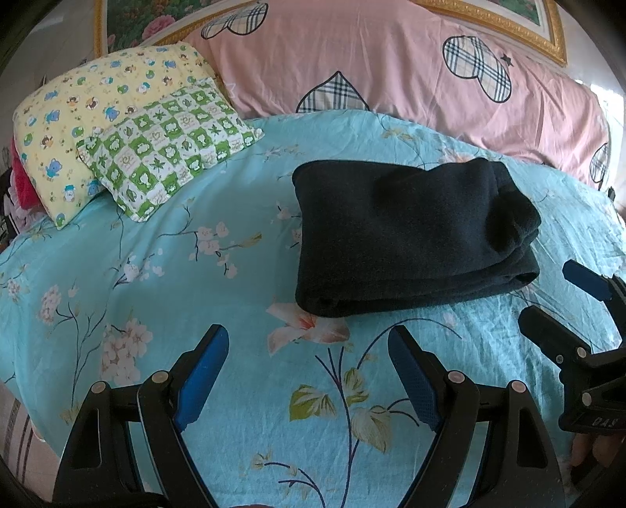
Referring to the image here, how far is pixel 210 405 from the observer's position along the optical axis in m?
0.130

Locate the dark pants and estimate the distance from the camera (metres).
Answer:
(411,234), 0.157 metres

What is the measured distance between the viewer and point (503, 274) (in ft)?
0.533

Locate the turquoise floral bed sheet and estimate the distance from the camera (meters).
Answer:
(195, 273), 0.218 meters

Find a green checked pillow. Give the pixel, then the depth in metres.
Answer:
(168, 144), 0.346 metres

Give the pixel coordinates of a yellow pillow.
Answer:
(90, 125)

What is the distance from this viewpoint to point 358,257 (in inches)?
5.89

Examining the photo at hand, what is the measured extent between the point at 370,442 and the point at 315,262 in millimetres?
119

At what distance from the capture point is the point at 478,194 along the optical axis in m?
0.168

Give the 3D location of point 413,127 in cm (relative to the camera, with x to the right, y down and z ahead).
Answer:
(23.5, -29.7, 43.7)

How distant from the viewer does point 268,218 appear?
279 mm

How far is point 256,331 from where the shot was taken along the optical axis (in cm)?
17.2

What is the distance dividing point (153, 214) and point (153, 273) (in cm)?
14.4

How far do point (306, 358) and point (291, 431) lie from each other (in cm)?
5.2

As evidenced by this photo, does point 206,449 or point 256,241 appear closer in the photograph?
point 206,449

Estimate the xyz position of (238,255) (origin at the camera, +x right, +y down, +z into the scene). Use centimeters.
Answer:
(-6.9, -0.7, 23.6)

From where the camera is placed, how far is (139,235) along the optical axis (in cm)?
27.7

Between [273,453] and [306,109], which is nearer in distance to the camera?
[273,453]

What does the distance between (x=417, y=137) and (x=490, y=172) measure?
0.987 ft

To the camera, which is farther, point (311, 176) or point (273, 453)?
point (311, 176)

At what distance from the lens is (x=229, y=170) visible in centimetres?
39.1
